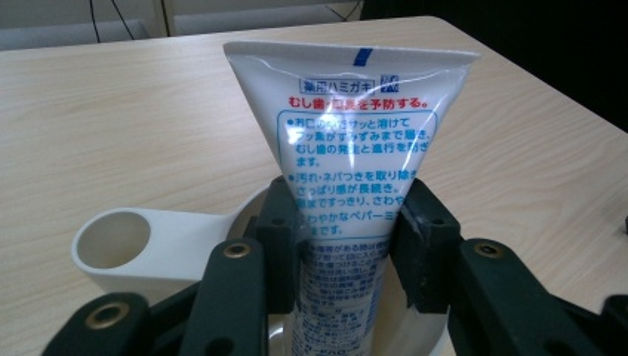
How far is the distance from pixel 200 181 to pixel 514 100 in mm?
371

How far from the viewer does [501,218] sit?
0.837 ft

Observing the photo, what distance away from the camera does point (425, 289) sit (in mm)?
76

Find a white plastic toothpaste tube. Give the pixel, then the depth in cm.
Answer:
[348,140], 7.8 cm

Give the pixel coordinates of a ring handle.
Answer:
(117, 245)

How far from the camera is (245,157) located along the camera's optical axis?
10.26 inches

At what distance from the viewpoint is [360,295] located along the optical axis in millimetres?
84

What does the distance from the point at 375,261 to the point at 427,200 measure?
2.1 centimetres

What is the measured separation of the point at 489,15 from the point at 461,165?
0.91m

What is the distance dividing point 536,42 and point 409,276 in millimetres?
1028

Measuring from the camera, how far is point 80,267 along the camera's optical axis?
88 millimetres

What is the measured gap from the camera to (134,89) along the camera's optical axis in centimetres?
29.8

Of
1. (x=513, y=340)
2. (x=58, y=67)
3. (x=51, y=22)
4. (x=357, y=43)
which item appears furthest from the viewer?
(x=51, y=22)

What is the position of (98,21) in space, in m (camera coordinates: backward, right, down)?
(-1.151, -0.779, -0.566)

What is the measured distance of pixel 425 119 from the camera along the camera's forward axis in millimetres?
80

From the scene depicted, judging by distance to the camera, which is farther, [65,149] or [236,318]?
[65,149]

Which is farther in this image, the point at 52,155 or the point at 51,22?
the point at 51,22

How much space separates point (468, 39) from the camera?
492mm

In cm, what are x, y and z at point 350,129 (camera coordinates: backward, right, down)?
(-7.8, 0.9, -1.2)
